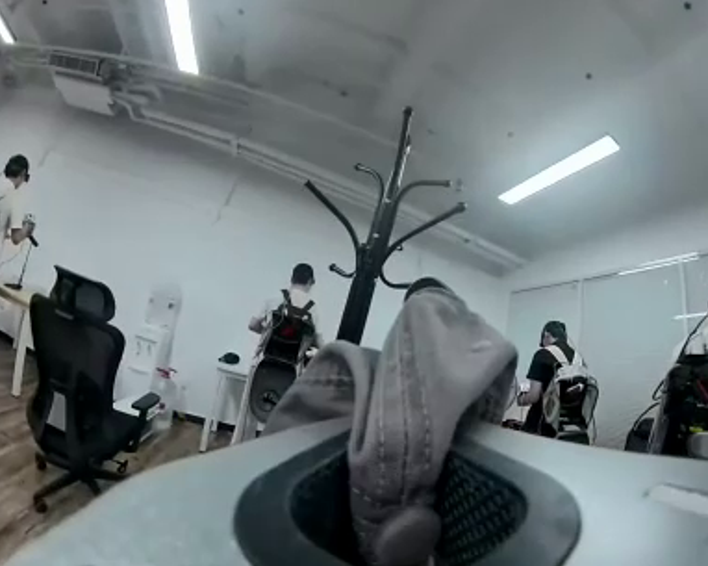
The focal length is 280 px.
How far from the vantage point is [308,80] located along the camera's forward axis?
2829mm

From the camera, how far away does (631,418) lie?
162.6 centimetres

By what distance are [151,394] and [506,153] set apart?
4.124 meters

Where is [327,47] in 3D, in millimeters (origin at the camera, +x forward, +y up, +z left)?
(2363, 2400, 350)

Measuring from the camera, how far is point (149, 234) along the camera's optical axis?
2.752 m

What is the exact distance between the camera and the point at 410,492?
3.17 inches

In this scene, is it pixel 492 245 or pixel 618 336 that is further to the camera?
pixel 492 245

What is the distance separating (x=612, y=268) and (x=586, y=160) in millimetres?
1401

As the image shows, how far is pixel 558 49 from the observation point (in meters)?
1.587

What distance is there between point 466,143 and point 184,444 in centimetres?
438.5

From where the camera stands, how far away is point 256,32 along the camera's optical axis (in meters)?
2.229

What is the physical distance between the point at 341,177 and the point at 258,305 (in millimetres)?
1646

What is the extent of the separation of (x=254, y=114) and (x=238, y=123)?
233 millimetres

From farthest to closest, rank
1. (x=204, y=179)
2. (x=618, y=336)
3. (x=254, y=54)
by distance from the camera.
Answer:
(x=204, y=179) → (x=254, y=54) → (x=618, y=336)

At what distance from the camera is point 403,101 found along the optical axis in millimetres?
2823

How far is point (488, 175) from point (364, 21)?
8.245ft

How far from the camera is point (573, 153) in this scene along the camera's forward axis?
1672 millimetres

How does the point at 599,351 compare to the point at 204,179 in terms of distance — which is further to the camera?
the point at 204,179

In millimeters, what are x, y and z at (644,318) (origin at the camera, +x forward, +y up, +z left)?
(1800, -364, -2701)

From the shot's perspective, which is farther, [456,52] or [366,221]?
[366,221]

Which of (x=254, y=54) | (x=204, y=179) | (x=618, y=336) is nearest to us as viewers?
(x=618, y=336)

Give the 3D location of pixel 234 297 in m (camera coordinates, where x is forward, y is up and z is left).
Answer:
(2.942, -0.161, 1.284)

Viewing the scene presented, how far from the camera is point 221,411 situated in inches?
107.69
